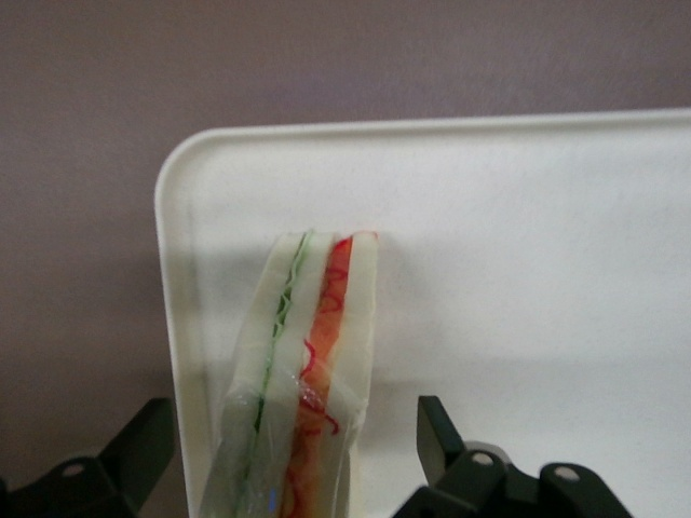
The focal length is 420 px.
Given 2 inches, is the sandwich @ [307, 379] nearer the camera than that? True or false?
false
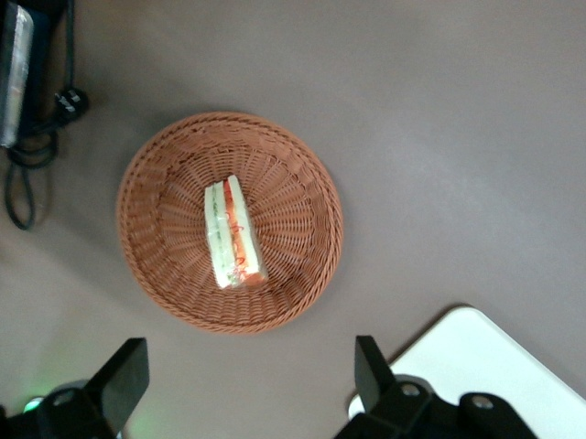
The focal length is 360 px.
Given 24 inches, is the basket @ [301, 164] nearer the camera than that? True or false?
true
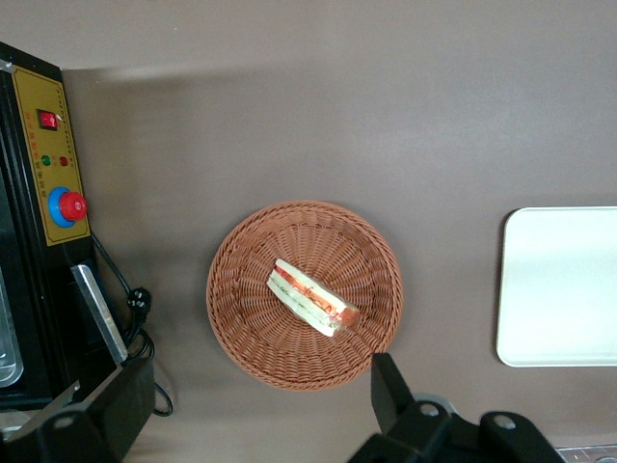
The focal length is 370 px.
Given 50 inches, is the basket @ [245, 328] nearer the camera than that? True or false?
true
